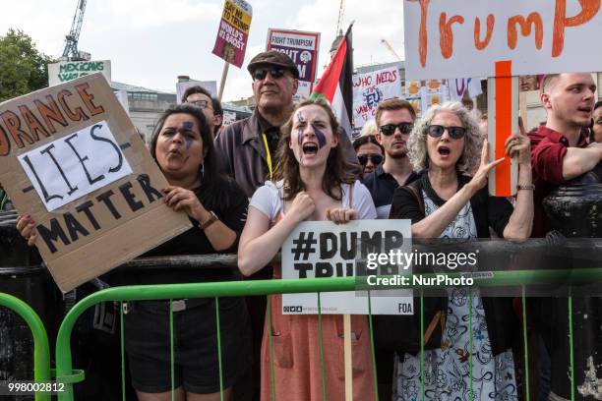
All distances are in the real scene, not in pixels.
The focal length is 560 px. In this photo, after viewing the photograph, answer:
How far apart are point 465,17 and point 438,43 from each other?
159 mm

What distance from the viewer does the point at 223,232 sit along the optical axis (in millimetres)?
2598

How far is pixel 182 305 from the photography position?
8.16 ft

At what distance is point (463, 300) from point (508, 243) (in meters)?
0.33

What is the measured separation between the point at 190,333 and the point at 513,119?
66.4 inches

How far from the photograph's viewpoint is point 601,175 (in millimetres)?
2777

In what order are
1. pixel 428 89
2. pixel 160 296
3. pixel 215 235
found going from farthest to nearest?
pixel 428 89
pixel 215 235
pixel 160 296

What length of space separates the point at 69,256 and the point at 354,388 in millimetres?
1336

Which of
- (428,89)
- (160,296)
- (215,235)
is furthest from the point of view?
(428,89)

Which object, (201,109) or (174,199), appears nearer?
(174,199)

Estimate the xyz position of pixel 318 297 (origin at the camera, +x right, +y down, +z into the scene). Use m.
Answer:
(0.07, 0.39, 2.26)

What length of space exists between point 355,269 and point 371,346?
0.34 metres

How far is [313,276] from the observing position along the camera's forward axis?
242 cm

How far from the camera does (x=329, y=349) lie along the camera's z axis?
242 cm

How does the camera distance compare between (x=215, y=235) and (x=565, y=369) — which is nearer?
(x=565, y=369)

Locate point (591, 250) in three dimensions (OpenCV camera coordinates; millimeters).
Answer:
(1078, 184, 2084)

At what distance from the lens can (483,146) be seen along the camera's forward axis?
2506 millimetres

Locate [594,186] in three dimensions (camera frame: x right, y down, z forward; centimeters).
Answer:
(112, -5, 214)

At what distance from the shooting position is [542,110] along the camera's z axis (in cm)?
2195

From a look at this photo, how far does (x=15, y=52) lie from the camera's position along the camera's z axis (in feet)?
99.0

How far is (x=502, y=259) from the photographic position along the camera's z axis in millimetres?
2266

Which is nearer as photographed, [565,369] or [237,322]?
[565,369]

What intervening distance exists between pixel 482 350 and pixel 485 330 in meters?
0.09
